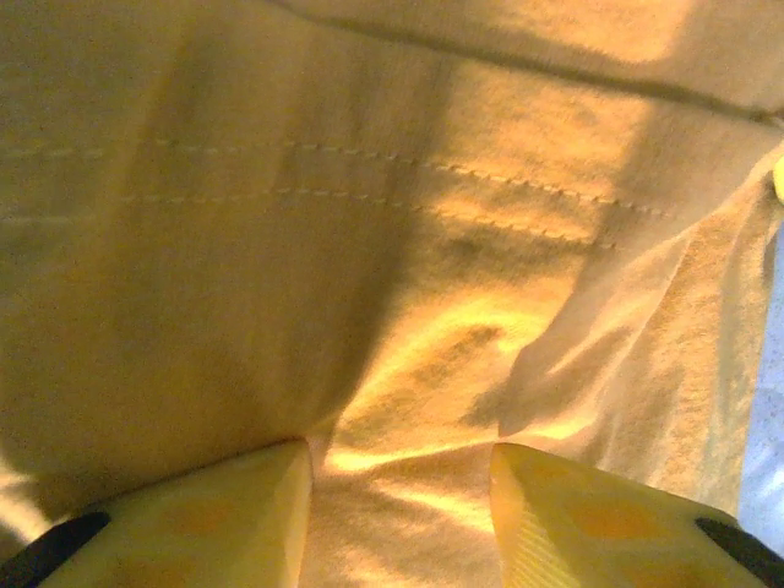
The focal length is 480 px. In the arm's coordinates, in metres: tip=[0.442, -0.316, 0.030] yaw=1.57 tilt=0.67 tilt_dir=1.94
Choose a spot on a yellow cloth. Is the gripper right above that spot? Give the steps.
Yellow cloth: at (295, 217)
Where the gripper would land: (373, 448)
Gap right in the image ≈ -0.014 m
Gap up in the image ≈ 0.049 m
Image right, in the arm's axes = (cos(yaw), sin(yaw)) = (cos(1.57), sin(1.57)) = (0.001, 1.000)
Image up, in the arm's axes = (-sin(yaw), cos(yaw)) = (-1.000, 0.001)
Move = gap right × image right + gap up × image up = -0.014 × (0.001, 1.000) + 0.049 × (-1.000, 0.001) = (-0.049, -0.014) m
New position = tip + move = (0.442, -0.316) + (-0.049, -0.014) = (0.393, -0.330) m
Length of the move = √((-0.049)² + (-0.014)²) = 0.051 m
Lined up (within 0.02 m)? 0.051 ≥ 0.02, so no
